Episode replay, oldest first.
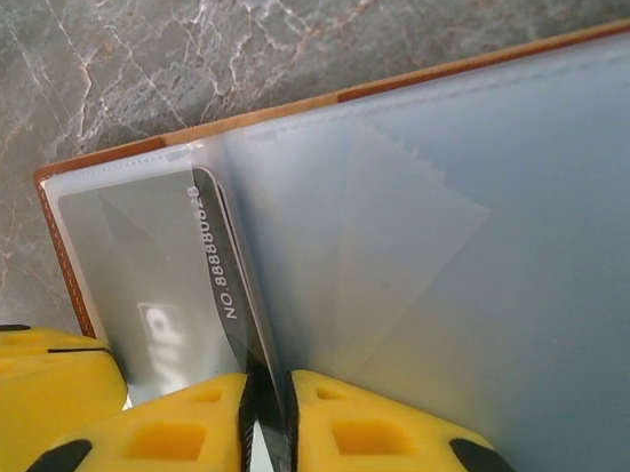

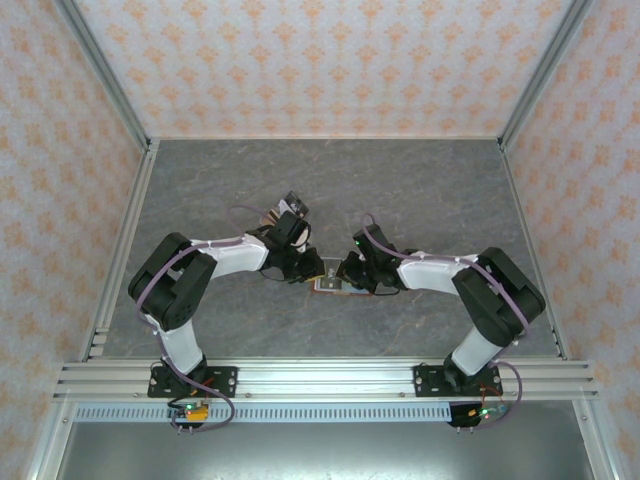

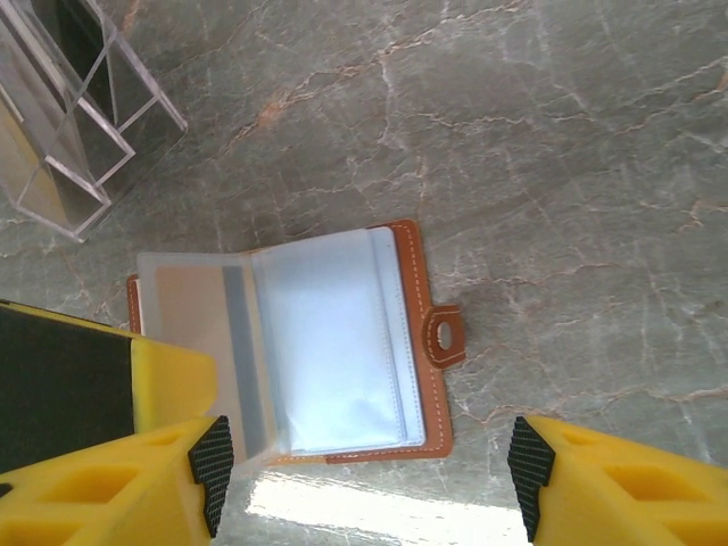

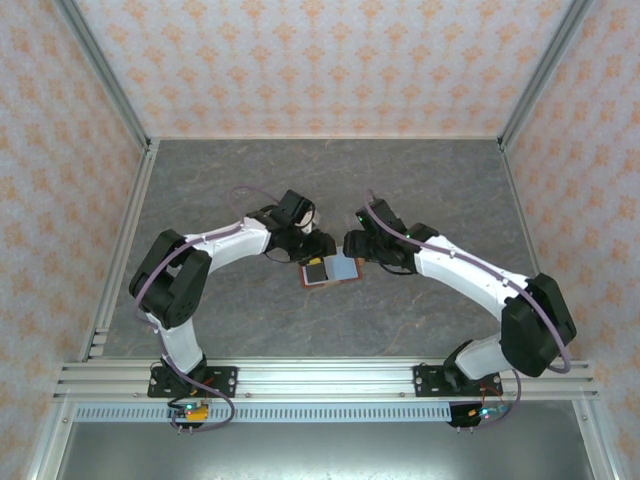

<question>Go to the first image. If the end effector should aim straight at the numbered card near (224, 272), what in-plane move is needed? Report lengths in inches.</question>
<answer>0.4 inches left and 1.0 inches up</answer>
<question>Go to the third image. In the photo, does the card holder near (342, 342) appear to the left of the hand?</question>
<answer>yep</answer>
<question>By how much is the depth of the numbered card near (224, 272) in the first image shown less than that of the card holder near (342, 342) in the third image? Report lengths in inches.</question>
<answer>4.3 inches</answer>
